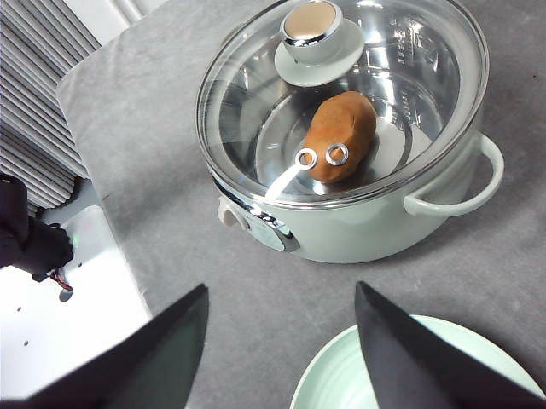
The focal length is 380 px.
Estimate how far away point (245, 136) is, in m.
0.403
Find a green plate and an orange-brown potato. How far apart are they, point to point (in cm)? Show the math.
Green plate: at (334, 383), depth ≈ 33.3 cm
Orange-brown potato: at (344, 119), depth ≈ 34.1 cm
Difference across the image ≈ 22.9 cm
Depth difference = 34.1 - 33.3 = 0.8 cm
Distance = √(difference across the image² + depth difference²) = √(22.9² + 0.8²) = 22.9 cm
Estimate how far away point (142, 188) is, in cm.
51.9
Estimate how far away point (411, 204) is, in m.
0.270
